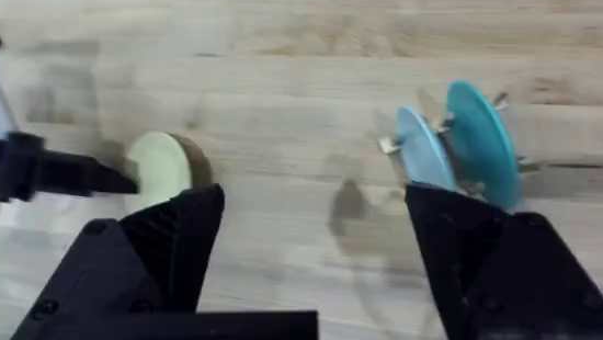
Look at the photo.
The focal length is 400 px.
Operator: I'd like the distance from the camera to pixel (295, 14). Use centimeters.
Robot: 44.9
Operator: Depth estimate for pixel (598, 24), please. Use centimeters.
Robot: 37.7
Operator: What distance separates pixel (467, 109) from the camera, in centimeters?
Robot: 33.2
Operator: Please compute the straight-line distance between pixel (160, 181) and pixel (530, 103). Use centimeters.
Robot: 40.3
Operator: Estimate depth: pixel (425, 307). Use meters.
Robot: 0.403
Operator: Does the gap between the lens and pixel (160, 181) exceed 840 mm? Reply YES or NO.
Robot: NO
